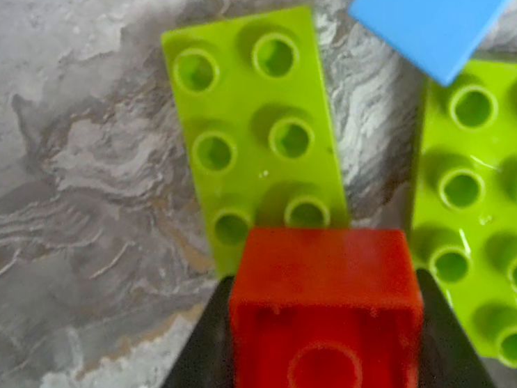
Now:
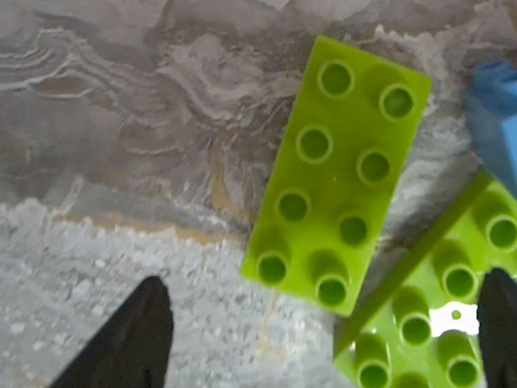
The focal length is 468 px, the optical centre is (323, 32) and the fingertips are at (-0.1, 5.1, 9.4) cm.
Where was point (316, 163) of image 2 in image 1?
[228, 170]
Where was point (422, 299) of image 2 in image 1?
[443, 228]
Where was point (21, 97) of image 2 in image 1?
out of view
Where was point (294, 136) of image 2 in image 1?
[193, 159]
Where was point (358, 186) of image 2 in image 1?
[284, 167]
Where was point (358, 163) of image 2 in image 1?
[271, 143]
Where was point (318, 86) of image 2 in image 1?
[185, 93]
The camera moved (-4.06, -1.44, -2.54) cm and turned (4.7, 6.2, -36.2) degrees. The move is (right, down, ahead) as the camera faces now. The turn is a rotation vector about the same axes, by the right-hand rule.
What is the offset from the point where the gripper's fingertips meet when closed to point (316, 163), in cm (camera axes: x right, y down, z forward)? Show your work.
Match in image 1: (228, 170)
Lens distortion: small
Corrected for the turn = (228, 170) rotated by (-4.7, -6.2, 36.2) degrees = (94, 111)
Parallax in x = 94 - 316 = -222 px
Pixels from centre = 94 - 323 = -229 px
Depth = (focal length × move right - pixels from centre × move ahead) / parallax = (468 × (-4.06) - (-229) × (-2.54)) / (-222) = (-1900.08 - 581.66) / (-222) = -2481.74 / (-222) = 11.2 cm
Right of the camera ≈ -0.1 cm
Down from the camera ≈ 2.9 cm
From the fingertips = (right, down, depth) - fingertips = (-0.1, 2.9, 11.2) - (-0.1, 5.1, 9.4) = (0.0, -2.2, 1.8) cm
Is that point where the fingertips would close? no
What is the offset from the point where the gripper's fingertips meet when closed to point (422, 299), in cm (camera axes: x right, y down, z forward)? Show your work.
Match in image 1: (443, 228)
Lens distortion: small
Corrected for the turn = (443, 228) rotated by (-4.7, -6.2, 36.2) degrees = (243, 290)
Parallax in x = 243 - 422 = -179 px
Pixels from centre = 243 - 323 = -80 px
Depth = (focal length × move right - pixels from centre × move ahead) / parallax = (468 × (-4.06) - (-80) × (-2.54)) / (-179) = (-1900.08 - 203.2) / (-179) = -2103.28 / (-179) = 11.8 cm
Right of the camera ≈ 2.5 cm
Down from the camera ≈ 6.3 cm
From the fingertips = (right, down, depth) - fingertips = (2.5, 6.3, 11.8) - (-0.1, 5.1, 9.4) = (2.6, 1.2, 2.4) cm
Is that point where the fingertips would close? no
